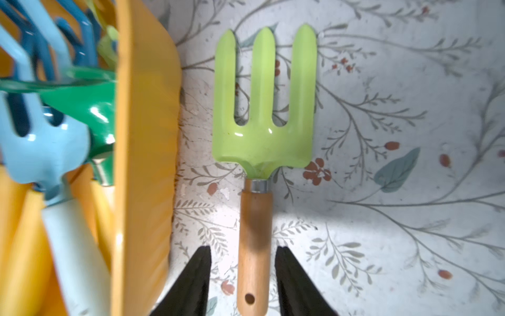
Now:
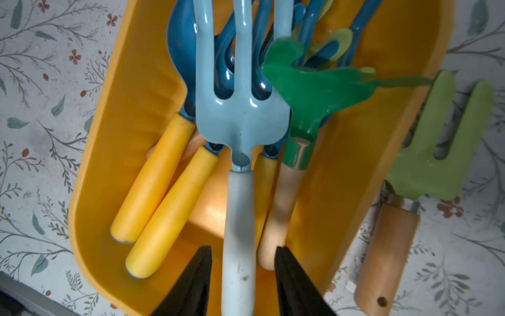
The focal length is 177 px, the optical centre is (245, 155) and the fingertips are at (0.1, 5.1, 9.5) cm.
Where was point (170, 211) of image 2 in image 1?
[20, 258]
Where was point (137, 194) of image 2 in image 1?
out of view
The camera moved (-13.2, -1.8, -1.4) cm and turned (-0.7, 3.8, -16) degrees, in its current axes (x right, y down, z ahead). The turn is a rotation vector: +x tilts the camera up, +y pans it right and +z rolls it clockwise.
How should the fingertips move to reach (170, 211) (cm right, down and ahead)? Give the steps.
In image 1: (20, 258)
Lens distortion: small
Corrected for the turn = (20, 258) rotated by (0.7, -3.8, 16) degrees = (-34, 191)
Shift in x = -34 − 170 = -204 px
Pixels from centre = -34 − 245 = -279 px
Depth = (focal length × move right − pixels from centre × move ahead) ÷ shift = (177 × (-13.2) − (-279) × (-1.4)) ÷ (-204) = (-2336.4 − 390.6) ÷ (-204) = -2727 ÷ (-204) = 13.4 cm
Right of the camera ≈ -5.7 cm
Down from the camera ≈ 4.0 cm
From the fingertips = (right, down, depth) − fingertips = (-5.7, 4.0, 13.4) − (0.1, 5.1, 9.5) = (-5.8, -1.1, 3.9) cm
Is that point where the fingertips would close? no
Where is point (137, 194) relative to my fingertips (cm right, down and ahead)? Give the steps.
In image 1: out of view, so can't triangulate
Depth ≈ 13.4 cm
Right of the camera ≈ -8.1 cm
Down from the camera ≈ 2.8 cm
From the fingertips = (right, down, depth) − fingertips = (-8.1, 2.8, 13.4) − (0.1, 5.1, 9.5) = (-8.2, -2.3, 3.9) cm
Is that point where the fingertips would close? no
